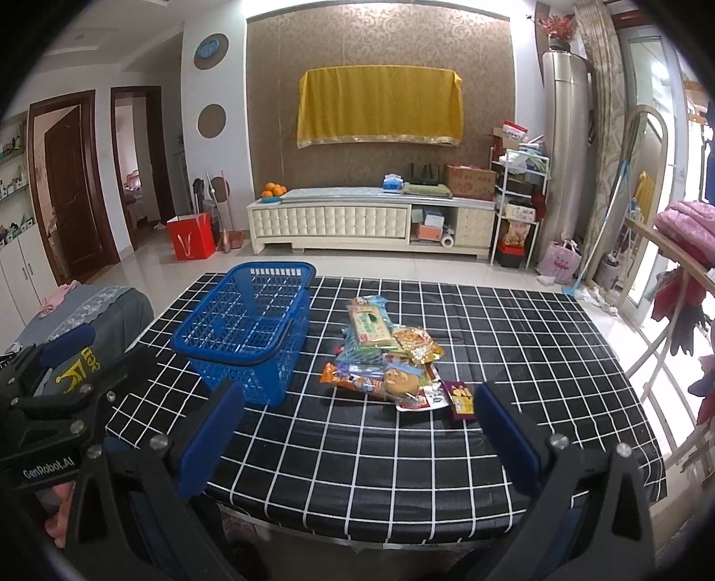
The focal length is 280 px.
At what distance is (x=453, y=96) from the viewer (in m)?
1.426

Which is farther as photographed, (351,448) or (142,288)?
(142,288)

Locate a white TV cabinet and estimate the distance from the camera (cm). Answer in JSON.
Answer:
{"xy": [371, 221], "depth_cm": 178.5}

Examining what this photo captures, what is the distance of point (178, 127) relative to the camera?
2380mm

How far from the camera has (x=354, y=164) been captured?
1.880 metres

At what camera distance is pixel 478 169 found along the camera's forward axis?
1622 mm

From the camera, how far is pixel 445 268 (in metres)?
1.721

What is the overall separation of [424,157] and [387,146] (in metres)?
0.285

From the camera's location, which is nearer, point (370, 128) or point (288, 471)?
point (288, 471)

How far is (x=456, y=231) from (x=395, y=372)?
1600 millimetres

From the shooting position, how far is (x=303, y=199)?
1743 millimetres

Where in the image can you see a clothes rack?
[687, 266]

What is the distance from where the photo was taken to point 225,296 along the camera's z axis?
484mm

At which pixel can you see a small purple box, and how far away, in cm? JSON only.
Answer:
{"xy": [462, 399], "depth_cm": 38.0}

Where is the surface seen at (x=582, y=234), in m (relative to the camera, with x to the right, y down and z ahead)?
(1.726, -0.528, 1.537)

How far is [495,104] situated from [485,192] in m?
0.759

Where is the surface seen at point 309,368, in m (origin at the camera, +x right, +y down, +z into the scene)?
(-0.087, 0.115, 0.470)

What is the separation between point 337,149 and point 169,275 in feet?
5.380

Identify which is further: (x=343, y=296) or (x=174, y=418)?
(x=343, y=296)

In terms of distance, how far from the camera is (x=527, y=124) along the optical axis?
1.461 meters
